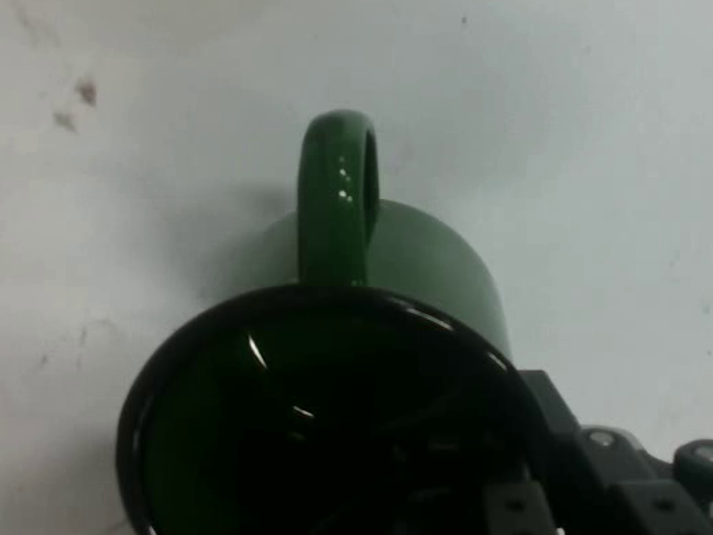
I'd like the distance from the camera to the spot at 687,253. Don't use digits.
Answer: Eleven inches.
what depth is the spot at 117,189 at
Don't use digits.
Answer: Eleven inches.
distance from camera to the spot at 199,115? Don't use digits.
Answer: Eleven inches.
How far is the spot at 125,360 from where the picture was taken? Don't use digits.
Answer: Eleven inches.
If I drew a straight line from the spot at 117,189 to the spot at 125,360, how long would it be? Don't use digits.
Answer: Two inches.
